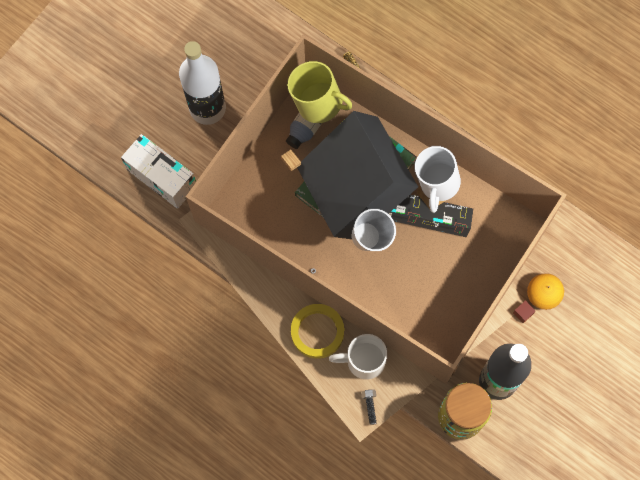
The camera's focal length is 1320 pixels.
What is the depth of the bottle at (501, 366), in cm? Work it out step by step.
Physical size ≈ 7.3 cm
Edge pixels: (490, 357), (521, 383)
Apparent size = √((521 − 490)² + (383 − 357)²) = 40 px
Distance from the camera = focal length × physical size / apparent size = 1320 × 7.3 / 40 = 240.9 cm
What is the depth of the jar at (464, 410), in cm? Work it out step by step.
Physical size ≈ 8.5 cm
Edge pixels: (445, 398), (484, 424)
Apparent size = √((484 − 445)² + (424 − 398)²) = 47 px
Distance from the camera = focal length × physical size / apparent size = 1320 × 8.5 / 47 = 238.7 cm
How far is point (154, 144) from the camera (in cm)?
262.9
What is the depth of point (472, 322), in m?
2.604
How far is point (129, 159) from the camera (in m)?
2.622
